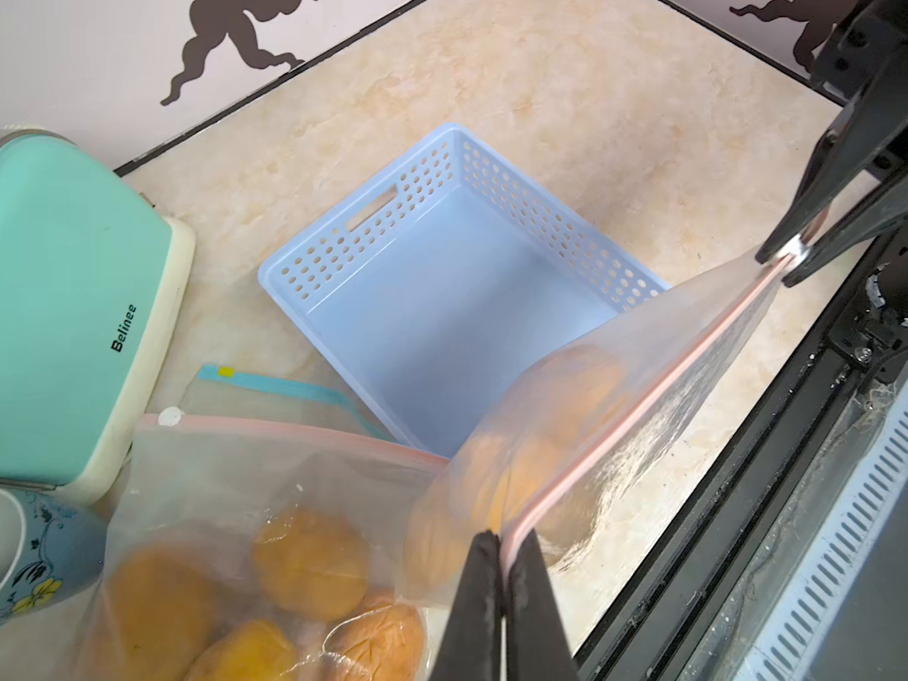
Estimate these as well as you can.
Prompt: Q: how far are the fingertips from the blue zip seen at (270, 385)?
Response: ~40.6 cm

